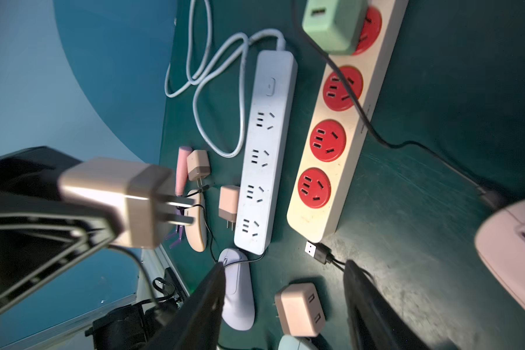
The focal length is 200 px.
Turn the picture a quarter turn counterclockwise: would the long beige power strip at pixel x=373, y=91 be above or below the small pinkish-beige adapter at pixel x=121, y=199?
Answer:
above
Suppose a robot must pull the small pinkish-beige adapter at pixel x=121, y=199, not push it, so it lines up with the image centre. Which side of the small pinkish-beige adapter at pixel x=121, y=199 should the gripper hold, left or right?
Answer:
right
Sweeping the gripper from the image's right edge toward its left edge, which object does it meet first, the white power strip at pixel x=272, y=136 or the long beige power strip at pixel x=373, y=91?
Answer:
the long beige power strip
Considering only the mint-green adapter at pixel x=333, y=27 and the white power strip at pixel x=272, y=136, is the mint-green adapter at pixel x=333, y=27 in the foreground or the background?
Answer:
the foreground
